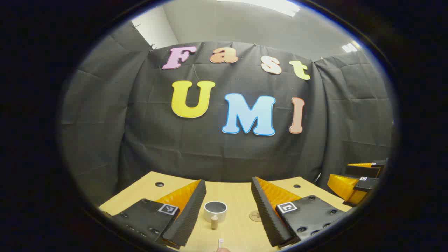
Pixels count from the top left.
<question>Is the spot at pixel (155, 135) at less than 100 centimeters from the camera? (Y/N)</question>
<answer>Y</answer>
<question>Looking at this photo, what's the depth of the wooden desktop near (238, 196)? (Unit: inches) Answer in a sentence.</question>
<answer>Looking through the camera, the wooden desktop near (238, 196) is about 20.6 inches away.</answer>
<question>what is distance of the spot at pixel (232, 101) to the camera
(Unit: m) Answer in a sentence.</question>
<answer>Seen from the camera, the spot at pixel (232, 101) lies at a depth of 0.772 meters.</answer>
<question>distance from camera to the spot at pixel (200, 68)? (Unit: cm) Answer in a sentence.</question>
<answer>In camera coordinates, the spot at pixel (200, 68) has a depth of 78.6 centimeters.</answer>
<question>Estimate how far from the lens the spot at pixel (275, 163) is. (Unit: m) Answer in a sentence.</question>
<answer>From the viewpoint of this photo, the spot at pixel (275, 163) is 0.745 meters away.</answer>
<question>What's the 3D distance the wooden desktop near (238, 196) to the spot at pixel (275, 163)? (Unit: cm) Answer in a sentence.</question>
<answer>The estimated distance from the spot at pixel (275, 163) to the wooden desktop near (238, 196) is 40.4 centimeters.</answer>
